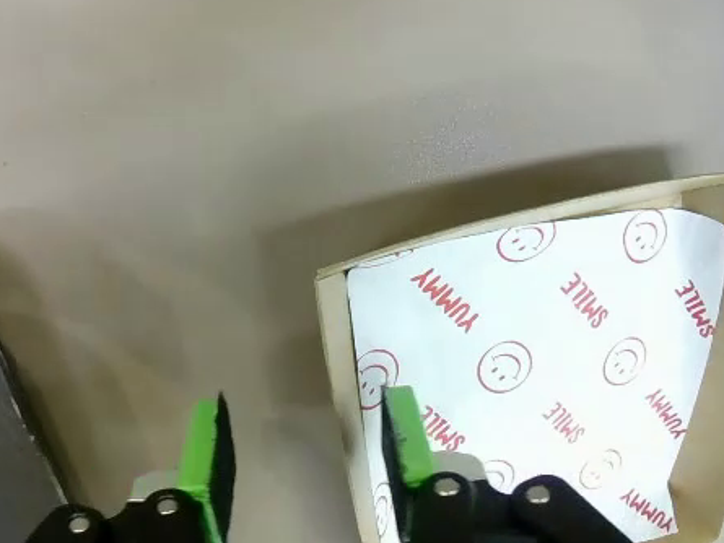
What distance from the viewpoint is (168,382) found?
0.17m

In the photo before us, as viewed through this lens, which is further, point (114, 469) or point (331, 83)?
point (114, 469)

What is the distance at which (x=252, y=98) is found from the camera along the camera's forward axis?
15.1 centimetres

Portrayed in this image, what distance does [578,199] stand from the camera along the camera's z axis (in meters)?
0.17

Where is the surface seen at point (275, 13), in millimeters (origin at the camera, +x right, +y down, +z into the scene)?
(-22, -69, 145)

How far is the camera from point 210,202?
0.16 meters

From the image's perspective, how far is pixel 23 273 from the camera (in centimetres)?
15.5

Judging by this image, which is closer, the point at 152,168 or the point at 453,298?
the point at 152,168

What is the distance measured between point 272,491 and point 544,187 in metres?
0.13

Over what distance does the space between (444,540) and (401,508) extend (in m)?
0.03

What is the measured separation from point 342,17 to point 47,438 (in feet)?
0.53

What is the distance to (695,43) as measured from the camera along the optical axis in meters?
0.16

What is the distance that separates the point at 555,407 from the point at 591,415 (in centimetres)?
1.6

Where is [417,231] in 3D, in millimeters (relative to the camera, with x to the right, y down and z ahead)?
(16, -11, 166)

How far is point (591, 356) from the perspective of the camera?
0.608ft

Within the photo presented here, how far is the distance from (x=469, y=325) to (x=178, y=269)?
88 millimetres

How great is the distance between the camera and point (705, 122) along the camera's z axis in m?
0.17

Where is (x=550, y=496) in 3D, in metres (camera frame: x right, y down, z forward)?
(0.035, 0.041, 0.099)

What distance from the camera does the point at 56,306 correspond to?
159 millimetres
